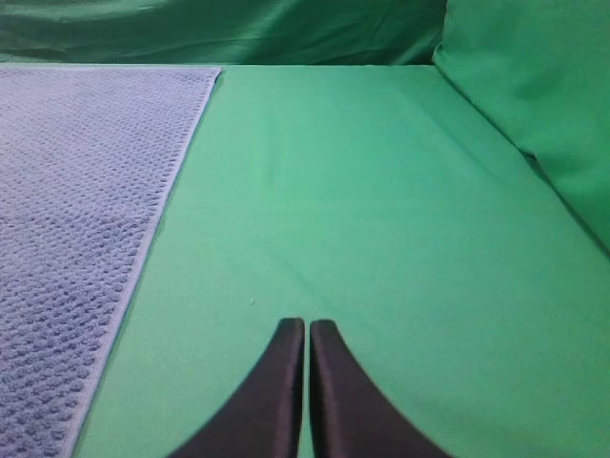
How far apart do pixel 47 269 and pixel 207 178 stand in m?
0.141

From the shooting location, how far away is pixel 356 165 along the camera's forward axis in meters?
0.465

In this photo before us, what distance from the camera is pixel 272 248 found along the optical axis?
0.373 metres

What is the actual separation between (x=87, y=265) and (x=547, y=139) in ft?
1.127

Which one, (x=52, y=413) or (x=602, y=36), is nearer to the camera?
(x=52, y=413)

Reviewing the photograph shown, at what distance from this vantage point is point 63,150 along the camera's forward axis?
45.8 cm

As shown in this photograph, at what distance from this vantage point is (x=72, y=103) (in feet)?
1.777

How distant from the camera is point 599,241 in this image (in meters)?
0.393

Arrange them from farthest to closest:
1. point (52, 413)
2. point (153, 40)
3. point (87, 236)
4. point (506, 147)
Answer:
point (153, 40)
point (506, 147)
point (87, 236)
point (52, 413)

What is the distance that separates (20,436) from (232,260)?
153 millimetres

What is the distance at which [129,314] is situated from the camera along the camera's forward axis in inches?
12.49

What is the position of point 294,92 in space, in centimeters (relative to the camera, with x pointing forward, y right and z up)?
(59.3, 0.0, 15.7)

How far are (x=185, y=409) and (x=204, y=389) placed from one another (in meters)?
0.014

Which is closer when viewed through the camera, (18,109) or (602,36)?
(602,36)

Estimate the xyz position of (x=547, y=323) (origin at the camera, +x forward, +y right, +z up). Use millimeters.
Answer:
(329, 143, -44)

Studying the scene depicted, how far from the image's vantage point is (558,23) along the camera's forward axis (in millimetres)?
431

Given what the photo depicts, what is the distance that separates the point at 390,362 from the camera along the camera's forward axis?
0.991ft

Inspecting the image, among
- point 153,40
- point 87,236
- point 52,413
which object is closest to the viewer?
point 52,413

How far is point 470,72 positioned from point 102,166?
0.352 meters

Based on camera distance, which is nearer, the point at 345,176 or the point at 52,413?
the point at 52,413

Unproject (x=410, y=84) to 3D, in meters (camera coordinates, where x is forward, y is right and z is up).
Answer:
(0.612, 0.121, 0.169)

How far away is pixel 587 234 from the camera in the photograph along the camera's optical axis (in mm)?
399

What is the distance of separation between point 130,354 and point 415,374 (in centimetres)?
14.6
